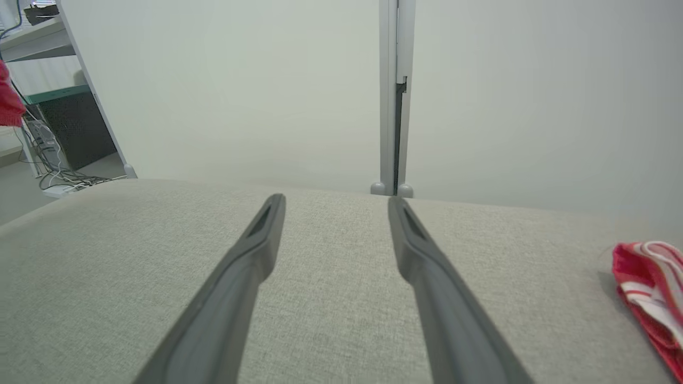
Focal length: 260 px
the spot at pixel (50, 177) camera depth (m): 1.654
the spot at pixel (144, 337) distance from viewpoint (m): 0.199
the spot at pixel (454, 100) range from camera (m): 0.536
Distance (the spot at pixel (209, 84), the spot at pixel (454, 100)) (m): 0.625
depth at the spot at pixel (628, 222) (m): 0.299
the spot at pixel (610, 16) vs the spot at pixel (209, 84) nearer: spot at pixel (610, 16)
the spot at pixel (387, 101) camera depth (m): 0.584
